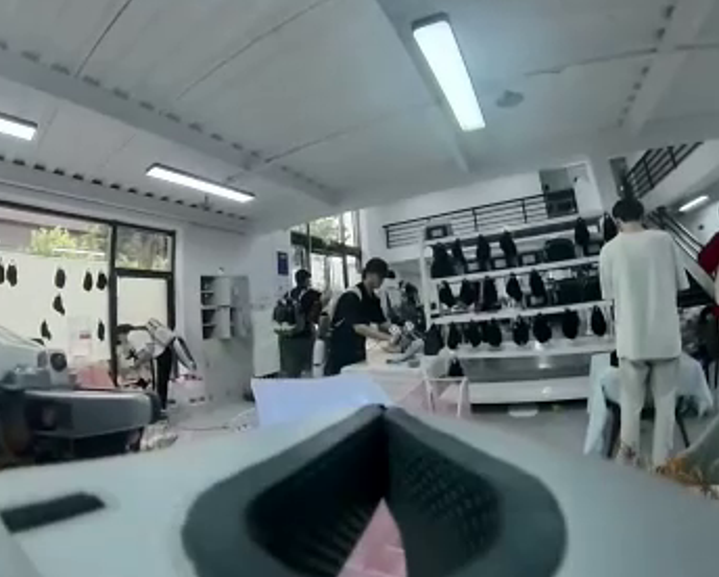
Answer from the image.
Work out how far the spot at (x=304, y=76) is from the camera's viewpoint.

1.92 m

Estimate the distance between the camera and the spot at (x=607, y=53).

1.53 m

The spot at (x=674, y=368) is how far from the camera?

1.25 m

Depth reading at the spot at (x=258, y=218)?

5.08 m

The spot at (x=283, y=149) is how far from the camera?

2.95 m

distance camera the spot at (x=253, y=262)

5.30 m

